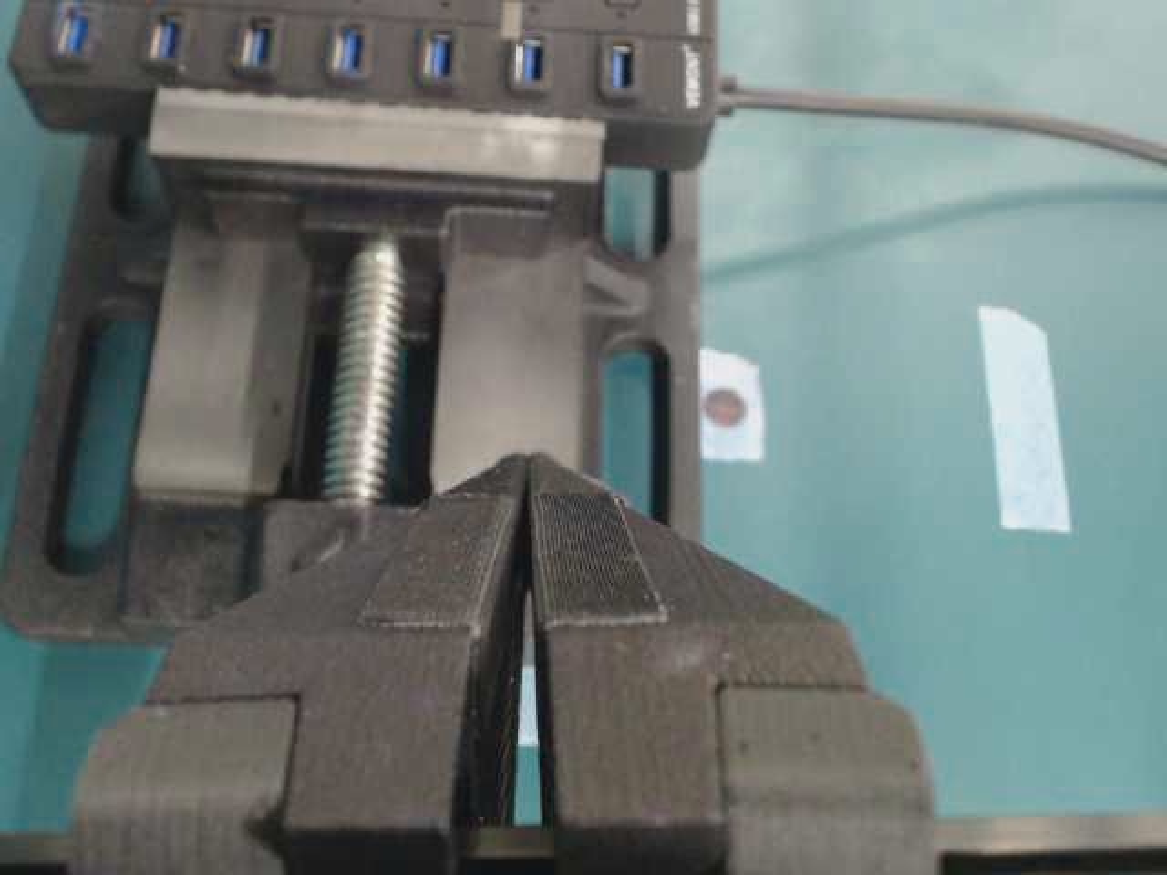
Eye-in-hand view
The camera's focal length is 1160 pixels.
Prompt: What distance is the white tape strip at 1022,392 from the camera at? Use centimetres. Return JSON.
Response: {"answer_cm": 30.2}

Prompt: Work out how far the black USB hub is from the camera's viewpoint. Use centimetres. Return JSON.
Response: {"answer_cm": 25.9}

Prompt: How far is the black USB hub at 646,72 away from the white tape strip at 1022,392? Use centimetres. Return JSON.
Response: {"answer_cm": 13.0}

